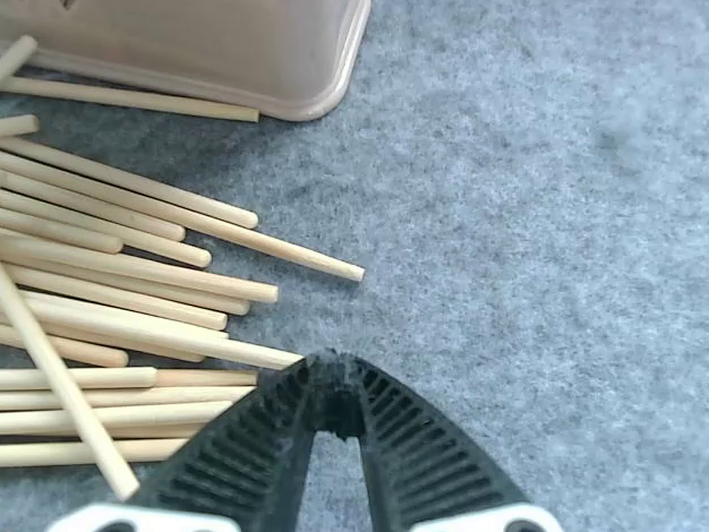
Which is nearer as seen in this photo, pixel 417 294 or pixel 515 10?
pixel 417 294

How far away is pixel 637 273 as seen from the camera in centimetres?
16.6

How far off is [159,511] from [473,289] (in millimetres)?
117

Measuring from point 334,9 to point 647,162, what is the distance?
120mm

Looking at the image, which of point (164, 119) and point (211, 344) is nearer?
point (211, 344)

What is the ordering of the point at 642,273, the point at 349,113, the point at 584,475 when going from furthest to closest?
the point at 349,113 → the point at 642,273 → the point at 584,475

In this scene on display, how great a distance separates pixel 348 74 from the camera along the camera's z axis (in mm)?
185

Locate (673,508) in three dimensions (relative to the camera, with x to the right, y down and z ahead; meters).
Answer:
(0.091, 0.070, 0.143)

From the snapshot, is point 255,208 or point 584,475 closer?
point 584,475

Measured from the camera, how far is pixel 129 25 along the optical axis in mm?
162

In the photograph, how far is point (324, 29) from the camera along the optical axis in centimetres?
15.9

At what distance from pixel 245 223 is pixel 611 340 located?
0.403 feet

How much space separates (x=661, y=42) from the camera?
198 millimetres

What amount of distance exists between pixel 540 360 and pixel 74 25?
7.23 inches

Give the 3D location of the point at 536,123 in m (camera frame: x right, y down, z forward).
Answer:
(0.067, -0.052, 0.185)

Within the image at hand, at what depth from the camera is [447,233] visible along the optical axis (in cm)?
17.1

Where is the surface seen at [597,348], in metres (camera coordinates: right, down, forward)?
(0.076, 0.026, 0.158)

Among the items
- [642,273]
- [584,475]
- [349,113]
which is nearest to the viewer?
[584,475]

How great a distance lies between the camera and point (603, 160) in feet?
0.592

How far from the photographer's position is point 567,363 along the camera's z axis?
0.157 meters

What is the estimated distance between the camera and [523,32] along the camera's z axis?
0.655 ft

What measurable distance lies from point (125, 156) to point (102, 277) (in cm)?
4.7

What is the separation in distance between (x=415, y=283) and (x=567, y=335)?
51mm
